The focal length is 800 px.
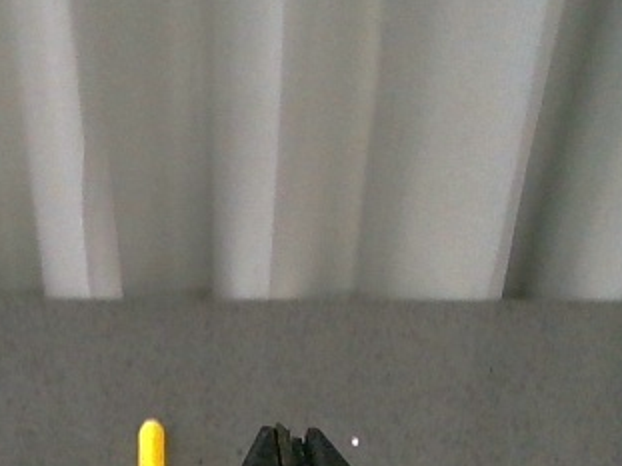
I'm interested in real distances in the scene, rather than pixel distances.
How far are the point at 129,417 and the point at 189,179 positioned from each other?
22.0 centimetres

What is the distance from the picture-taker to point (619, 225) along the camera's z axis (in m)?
0.65

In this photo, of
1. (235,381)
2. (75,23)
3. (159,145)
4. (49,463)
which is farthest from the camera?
(159,145)

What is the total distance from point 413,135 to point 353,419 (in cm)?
22.3

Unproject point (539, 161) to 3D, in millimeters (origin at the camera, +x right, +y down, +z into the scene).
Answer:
(171, -54, 637)

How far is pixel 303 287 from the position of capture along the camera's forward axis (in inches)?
26.22

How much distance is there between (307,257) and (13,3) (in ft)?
0.96

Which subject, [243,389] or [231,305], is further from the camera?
[231,305]

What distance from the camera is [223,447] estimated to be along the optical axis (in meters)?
0.49

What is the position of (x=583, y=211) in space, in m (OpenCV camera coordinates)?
(0.212, -0.016, 0.660)

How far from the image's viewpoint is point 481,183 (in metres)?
0.61

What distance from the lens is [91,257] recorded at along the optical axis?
60.3 cm

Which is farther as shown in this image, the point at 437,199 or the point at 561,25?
the point at 437,199

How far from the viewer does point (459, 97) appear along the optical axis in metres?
0.59

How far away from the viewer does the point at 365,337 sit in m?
0.60

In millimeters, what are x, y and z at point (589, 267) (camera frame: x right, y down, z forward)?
(222, 28, 675)

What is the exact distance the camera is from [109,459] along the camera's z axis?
1.533 feet

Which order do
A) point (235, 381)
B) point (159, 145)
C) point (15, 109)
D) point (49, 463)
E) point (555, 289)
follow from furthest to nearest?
point (555, 289), point (159, 145), point (15, 109), point (235, 381), point (49, 463)

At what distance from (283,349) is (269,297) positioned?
7.0cm

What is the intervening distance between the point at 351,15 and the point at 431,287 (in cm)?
23.0

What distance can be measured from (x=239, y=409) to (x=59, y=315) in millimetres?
179

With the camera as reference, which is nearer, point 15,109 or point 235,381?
point 235,381

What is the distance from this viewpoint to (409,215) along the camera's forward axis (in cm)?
65.1
